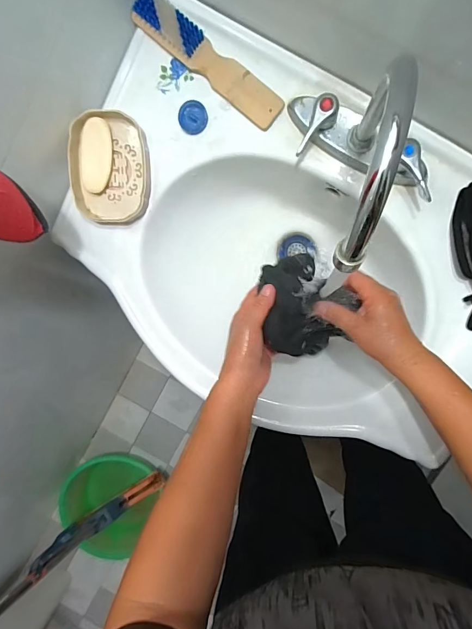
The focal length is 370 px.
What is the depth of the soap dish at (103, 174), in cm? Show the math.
Edge pixels: (109, 109), (109, 225)
Actual size ≈ 14.9 cm
Size in pixels = 225 − 109 = 116 px
Distance from the camera = focal length × actual size ÷ size in pixels = 370 × 14.9 ÷ 116 = 47.5 cm
